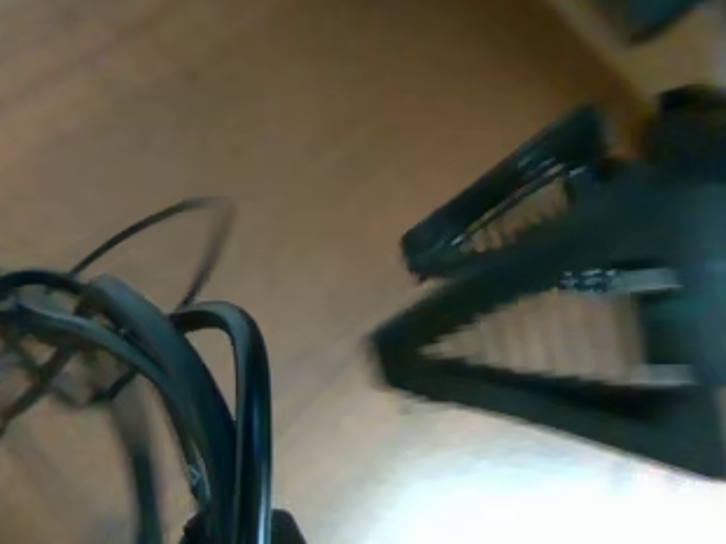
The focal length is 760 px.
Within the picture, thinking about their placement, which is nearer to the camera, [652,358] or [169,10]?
[652,358]

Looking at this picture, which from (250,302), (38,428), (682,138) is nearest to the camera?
(682,138)

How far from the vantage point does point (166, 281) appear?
51.0 centimetres

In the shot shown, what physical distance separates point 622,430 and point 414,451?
1.276 ft

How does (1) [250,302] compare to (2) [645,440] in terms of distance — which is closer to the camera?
(2) [645,440]

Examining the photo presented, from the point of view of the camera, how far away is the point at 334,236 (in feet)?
1.933

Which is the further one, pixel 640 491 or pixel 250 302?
pixel 640 491

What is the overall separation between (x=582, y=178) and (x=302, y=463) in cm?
31.3

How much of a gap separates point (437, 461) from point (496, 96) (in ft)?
1.179

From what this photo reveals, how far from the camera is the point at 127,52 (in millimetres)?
574

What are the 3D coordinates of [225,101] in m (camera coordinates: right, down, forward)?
(-0.110, -0.135, 0.596)

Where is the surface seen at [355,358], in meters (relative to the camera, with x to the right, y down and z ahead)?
(-0.007, 0.063, 0.553)

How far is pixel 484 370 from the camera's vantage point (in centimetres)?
18.0

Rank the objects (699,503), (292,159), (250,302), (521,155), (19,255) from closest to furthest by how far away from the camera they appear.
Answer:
(521,155) < (19,255) < (250,302) < (292,159) < (699,503)

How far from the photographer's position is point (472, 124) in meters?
0.707

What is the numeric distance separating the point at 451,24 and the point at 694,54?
0.237 metres

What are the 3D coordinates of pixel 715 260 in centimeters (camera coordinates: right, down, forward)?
(6.4, -0.2, 15.0)

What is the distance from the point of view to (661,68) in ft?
2.656

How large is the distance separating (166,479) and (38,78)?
304 millimetres

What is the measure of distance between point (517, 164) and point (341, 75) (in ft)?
1.397

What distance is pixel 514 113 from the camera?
29.10 inches

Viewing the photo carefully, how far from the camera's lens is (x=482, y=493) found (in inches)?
21.88

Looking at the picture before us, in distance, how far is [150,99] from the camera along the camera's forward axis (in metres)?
0.566
